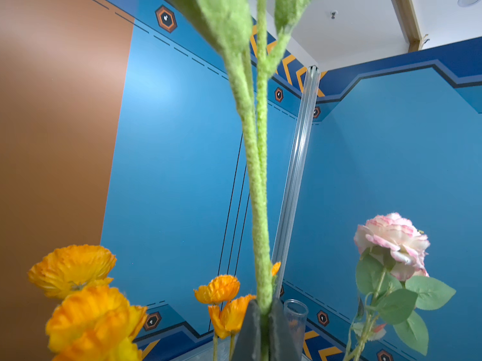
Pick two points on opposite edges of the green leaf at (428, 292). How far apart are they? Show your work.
Actual span ≈ 4.0 cm
Edge pixels: (420, 309), (435, 278)
Apparent span = √((435 − 420)² + (309 − 278)²) = 34 px
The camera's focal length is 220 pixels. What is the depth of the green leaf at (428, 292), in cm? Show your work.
Depth = focal length × actual span / apparent span = 220 × 4.0 / 34 = 25.9 cm
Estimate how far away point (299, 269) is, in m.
0.82
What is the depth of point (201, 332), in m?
0.68
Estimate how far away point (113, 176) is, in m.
0.45
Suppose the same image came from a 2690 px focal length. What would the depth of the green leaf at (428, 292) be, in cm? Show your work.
Depth = focal length × actual span / apparent span = 2690 × 4.0 / 34 = 316.5 cm
